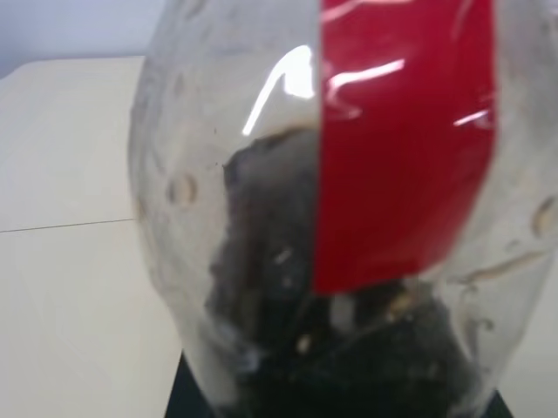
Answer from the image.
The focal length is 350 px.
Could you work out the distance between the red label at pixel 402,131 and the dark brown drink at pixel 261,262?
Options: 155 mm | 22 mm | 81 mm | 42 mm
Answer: 81 mm
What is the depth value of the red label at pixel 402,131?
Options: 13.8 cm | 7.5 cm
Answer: 13.8 cm
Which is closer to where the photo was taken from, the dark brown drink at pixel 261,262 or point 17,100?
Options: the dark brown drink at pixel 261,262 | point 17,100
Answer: the dark brown drink at pixel 261,262
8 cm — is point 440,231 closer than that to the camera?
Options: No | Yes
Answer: No
